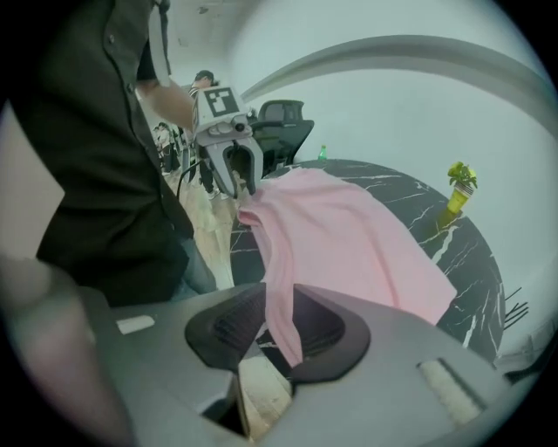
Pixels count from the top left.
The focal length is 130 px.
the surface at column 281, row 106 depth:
26.7 inches
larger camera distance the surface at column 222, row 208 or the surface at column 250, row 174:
The surface at column 222, row 208
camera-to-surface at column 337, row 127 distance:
36.4 inches
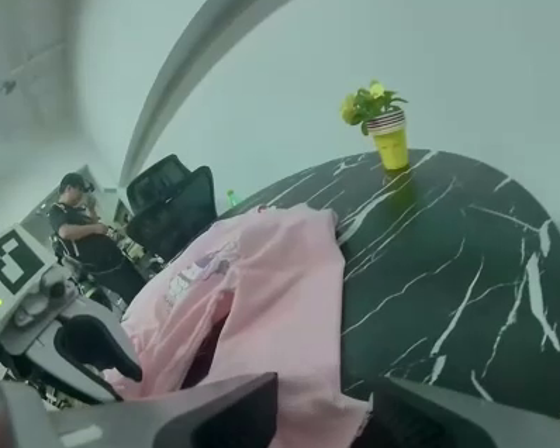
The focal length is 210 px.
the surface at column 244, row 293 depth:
8.5 inches
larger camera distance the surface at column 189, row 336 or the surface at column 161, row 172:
The surface at column 161, row 172
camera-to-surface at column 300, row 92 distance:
33.1 inches
